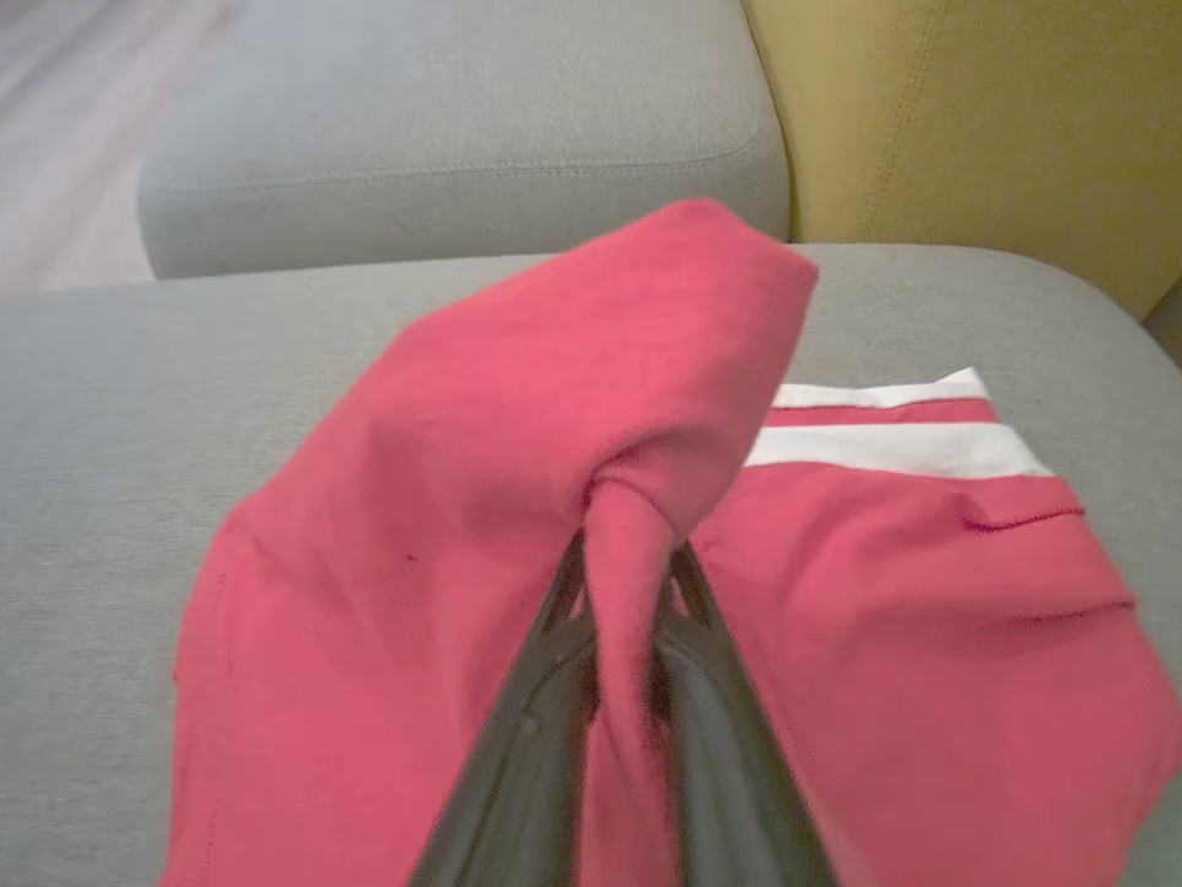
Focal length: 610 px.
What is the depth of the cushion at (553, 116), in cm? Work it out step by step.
Physical span ≈ 51.9 cm
Opposite edges: (152, 143), (770, 102)
Span in pixels = √((770 − 152)² + (143 − 102)²) = 619 px
Distance from the camera = focal length × physical span ÷ span in pixels = 610 × 51.9 ÷ 619 = 51.1 cm
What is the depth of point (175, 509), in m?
0.245
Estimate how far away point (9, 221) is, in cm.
104.6
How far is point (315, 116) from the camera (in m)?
0.480
